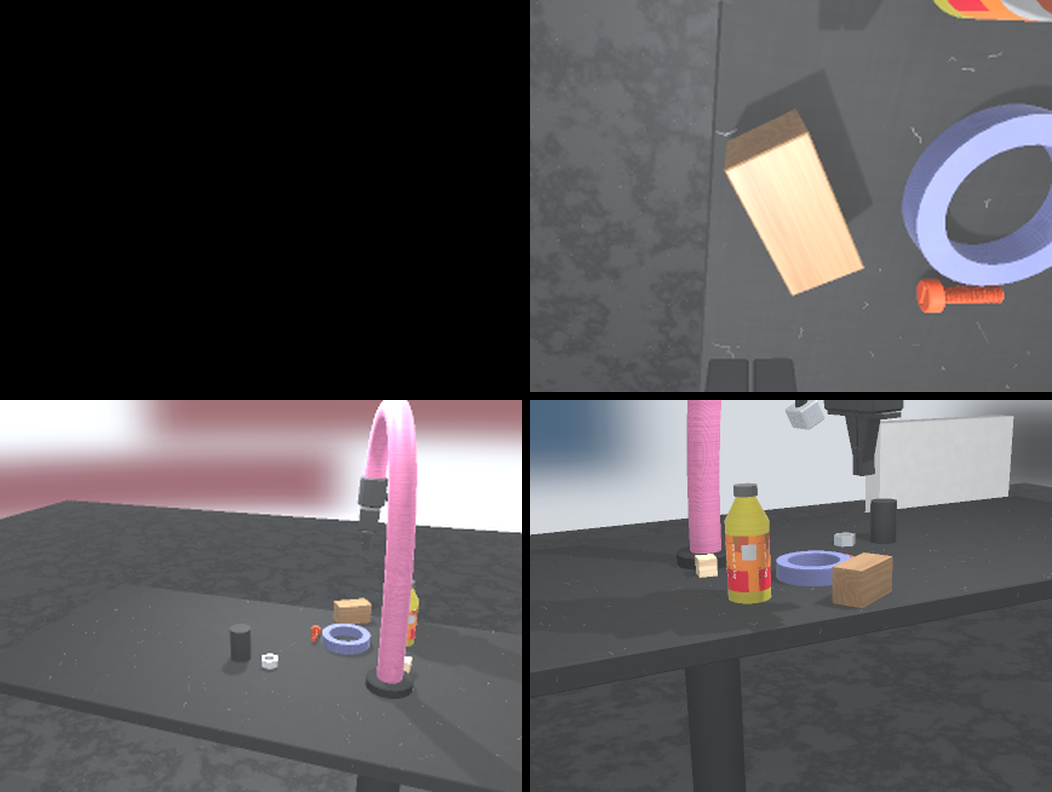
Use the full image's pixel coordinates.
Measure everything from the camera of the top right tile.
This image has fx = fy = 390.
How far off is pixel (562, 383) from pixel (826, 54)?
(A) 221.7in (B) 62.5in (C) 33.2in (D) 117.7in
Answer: (B) 62.5in
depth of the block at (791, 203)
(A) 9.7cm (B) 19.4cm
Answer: (B) 19.4cm
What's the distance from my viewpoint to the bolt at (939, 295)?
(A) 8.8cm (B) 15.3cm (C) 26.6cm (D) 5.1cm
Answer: (C) 26.6cm
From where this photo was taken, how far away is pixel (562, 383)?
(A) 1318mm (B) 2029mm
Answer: (A) 1318mm
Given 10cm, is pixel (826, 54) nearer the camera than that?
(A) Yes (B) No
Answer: (B) No
